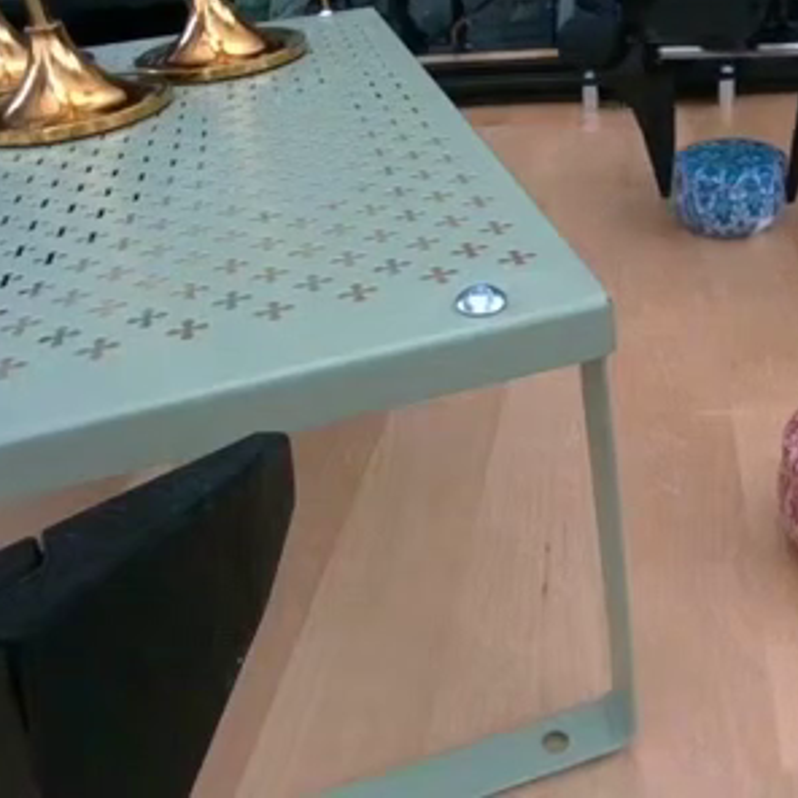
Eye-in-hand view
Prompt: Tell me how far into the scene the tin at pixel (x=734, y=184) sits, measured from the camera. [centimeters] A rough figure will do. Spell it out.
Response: forty-eight centimetres

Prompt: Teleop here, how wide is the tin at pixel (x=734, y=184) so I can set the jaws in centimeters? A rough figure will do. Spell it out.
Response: six centimetres

